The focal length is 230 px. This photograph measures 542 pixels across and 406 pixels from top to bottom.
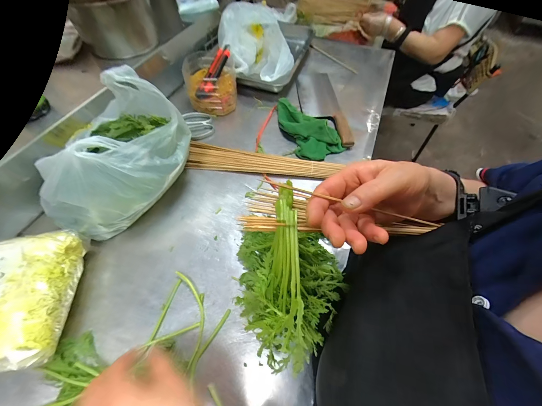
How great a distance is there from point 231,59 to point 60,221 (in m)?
0.572

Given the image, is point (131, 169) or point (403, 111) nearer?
point (131, 169)

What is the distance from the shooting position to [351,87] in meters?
0.804

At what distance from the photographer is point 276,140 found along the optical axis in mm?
604

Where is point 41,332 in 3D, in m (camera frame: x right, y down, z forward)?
(-0.304, 0.172, 0.304)

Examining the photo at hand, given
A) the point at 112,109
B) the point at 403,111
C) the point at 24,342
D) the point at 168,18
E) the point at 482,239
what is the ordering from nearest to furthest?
the point at 482,239
the point at 24,342
the point at 112,109
the point at 168,18
the point at 403,111

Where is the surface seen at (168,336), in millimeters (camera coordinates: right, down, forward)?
(-154, 201, 344)

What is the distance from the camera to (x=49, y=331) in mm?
310

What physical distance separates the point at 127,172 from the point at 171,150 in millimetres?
89

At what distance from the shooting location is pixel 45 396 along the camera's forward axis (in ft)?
1.051

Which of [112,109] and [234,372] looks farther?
[112,109]

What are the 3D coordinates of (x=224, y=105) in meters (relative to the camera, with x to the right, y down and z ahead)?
(-0.129, -0.271, 0.633)

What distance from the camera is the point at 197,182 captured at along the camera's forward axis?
527mm

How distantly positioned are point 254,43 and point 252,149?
424mm

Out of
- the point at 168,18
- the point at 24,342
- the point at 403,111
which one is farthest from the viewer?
the point at 403,111

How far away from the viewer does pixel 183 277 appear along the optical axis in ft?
1.307

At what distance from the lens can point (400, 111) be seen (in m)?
1.130

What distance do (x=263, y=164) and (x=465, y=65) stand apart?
3.473ft

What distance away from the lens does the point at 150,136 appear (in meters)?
0.398

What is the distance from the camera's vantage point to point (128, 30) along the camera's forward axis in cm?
56.1

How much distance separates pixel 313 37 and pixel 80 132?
0.835m

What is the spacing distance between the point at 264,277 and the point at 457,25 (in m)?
1.029

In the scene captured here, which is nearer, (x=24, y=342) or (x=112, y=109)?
(x=24, y=342)
